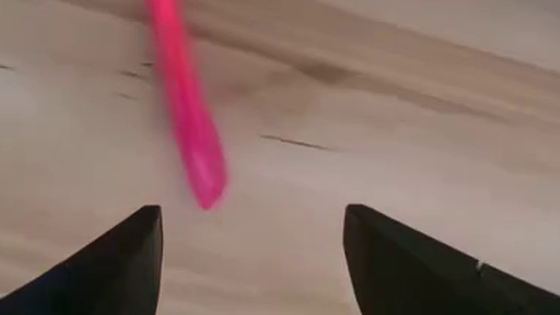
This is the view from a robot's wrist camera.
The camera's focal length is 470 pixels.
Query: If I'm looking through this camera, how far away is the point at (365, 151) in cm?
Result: 18.7 cm
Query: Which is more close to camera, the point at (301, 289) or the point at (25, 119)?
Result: The point at (25, 119)
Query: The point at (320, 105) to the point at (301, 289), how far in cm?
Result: 7.7 cm
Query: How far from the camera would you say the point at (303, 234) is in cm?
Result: 19.2 cm
